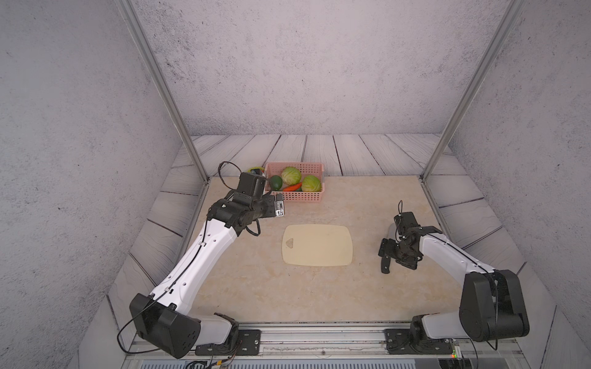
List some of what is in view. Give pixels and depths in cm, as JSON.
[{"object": "orange carrot", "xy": [293, 187], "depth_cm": 117.5}, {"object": "dark green avocado", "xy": [275, 181], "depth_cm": 116.8}]
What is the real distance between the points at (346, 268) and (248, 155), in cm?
70.7
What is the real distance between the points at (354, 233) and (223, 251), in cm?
64.7
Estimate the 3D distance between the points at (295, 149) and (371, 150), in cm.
37.7
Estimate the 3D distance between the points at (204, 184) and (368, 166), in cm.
89.0
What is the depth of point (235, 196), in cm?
56.9
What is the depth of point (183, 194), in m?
1.073
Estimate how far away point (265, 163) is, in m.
1.203
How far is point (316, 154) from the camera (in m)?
1.165
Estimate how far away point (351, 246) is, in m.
0.972
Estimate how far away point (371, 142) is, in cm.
110.8
